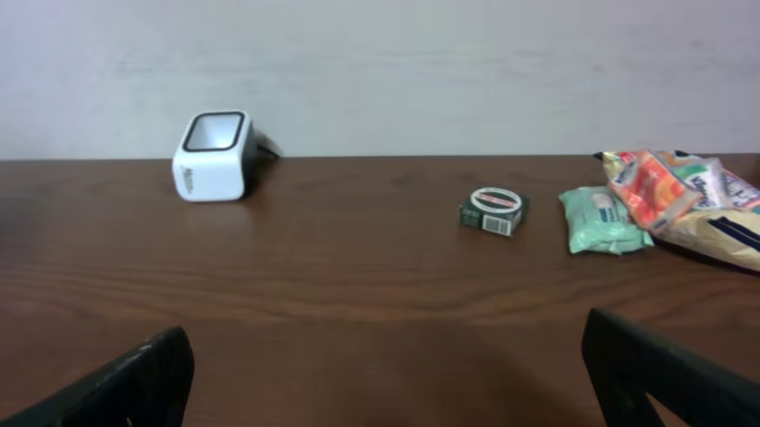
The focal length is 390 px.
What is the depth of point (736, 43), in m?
0.520
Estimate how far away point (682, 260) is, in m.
0.379
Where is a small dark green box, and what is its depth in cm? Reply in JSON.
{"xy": [492, 209], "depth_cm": 42.8}
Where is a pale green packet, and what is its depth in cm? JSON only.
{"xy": [602, 229], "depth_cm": 37.8}
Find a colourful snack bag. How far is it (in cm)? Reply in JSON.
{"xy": [658, 197], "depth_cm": 35.8}
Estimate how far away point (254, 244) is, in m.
0.428
